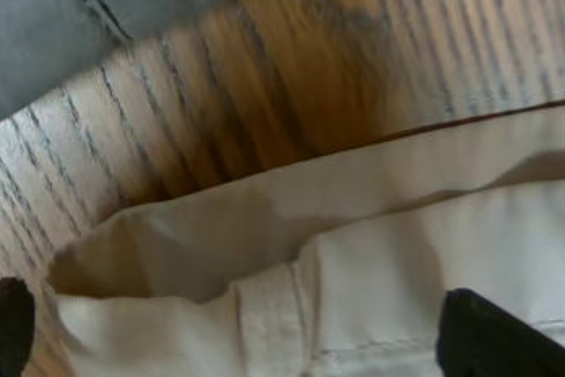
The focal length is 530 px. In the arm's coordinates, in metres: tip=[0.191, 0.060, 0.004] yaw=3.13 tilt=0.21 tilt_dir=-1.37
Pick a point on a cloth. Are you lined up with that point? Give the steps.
Cloth: pixel (249, 293)
Where the gripper would land: (233, 301)
Error right in the picture: about 0.003 m
Error up in the picture: about 0.001 m
Picture right, in the arm's axes = (cos(yaw), sin(yaw)) = (cos(3.13), sin(3.13)) = (-1.000, 0.012)
Picture up, in the arm's axes = (-sin(yaw), cos(yaw)) = (-0.012, -1.000)
Move = error right * picture right + error up * picture up = 0.003 * (-1.000, 0.012) + 0.001 * (-0.012, -1.000) = (-0.003, -0.001) m
Target = tip + move = (0.191, 0.060) + (-0.003, -0.001) = (0.188, 0.059) m
Length of the move = sqrt((-0.003)^2 + (-0.001)^2) = 0.003 m
Lined up (within 0.02 m)? 0.003 < 0.02, so yes
